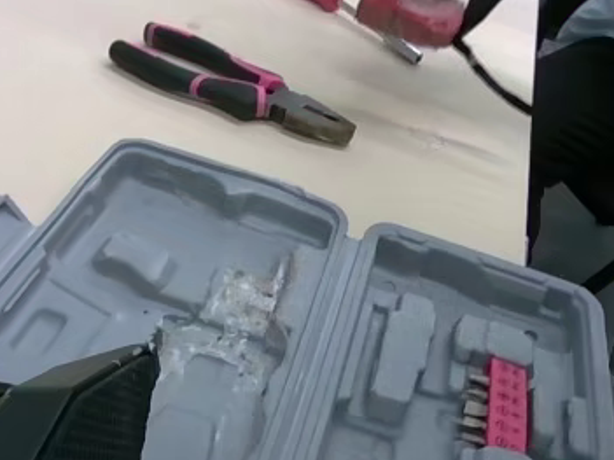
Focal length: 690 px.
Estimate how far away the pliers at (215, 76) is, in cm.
42.2
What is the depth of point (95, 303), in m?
0.278
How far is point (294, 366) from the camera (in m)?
0.279
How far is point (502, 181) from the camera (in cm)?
43.6
